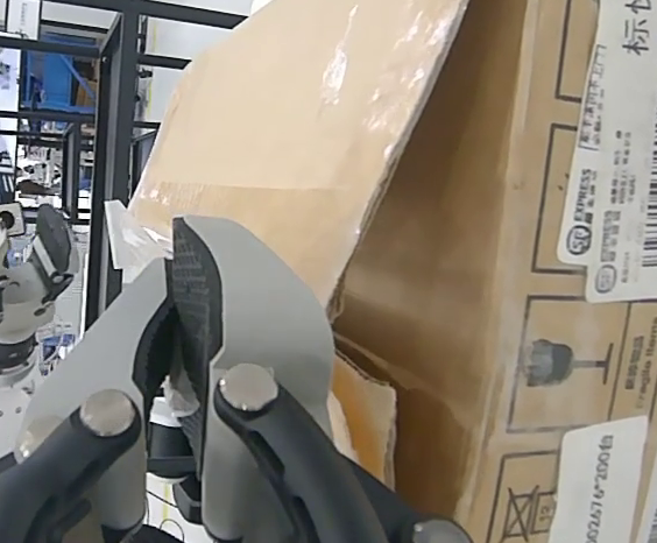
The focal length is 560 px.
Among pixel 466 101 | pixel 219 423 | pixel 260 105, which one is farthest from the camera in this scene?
pixel 260 105

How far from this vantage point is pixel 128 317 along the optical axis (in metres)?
0.10

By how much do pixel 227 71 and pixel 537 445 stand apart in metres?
0.20

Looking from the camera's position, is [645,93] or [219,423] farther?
[645,93]

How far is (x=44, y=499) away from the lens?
0.225 ft

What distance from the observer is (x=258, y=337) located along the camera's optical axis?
0.10m

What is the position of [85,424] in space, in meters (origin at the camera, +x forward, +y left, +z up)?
(0.078, 0.034, -0.022)

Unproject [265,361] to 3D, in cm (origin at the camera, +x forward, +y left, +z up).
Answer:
(9.5, 1.1, -1.5)

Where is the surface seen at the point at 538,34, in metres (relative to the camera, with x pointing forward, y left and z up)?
(0.133, -0.046, 0.052)

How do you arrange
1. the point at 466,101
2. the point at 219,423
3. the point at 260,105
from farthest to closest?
the point at 260,105, the point at 466,101, the point at 219,423

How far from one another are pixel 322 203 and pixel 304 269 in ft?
0.06

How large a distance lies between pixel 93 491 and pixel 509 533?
0.12m

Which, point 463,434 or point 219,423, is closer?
point 219,423

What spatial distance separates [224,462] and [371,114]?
0.314 feet

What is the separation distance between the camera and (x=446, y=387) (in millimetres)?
155

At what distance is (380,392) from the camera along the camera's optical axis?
13.7 cm

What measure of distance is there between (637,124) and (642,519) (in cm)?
10.7

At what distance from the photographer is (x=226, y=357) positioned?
92 millimetres

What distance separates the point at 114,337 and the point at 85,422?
0.077 feet

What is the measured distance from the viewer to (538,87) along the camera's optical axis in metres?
0.14

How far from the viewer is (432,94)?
15.4 centimetres

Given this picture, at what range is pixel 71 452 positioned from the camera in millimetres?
74
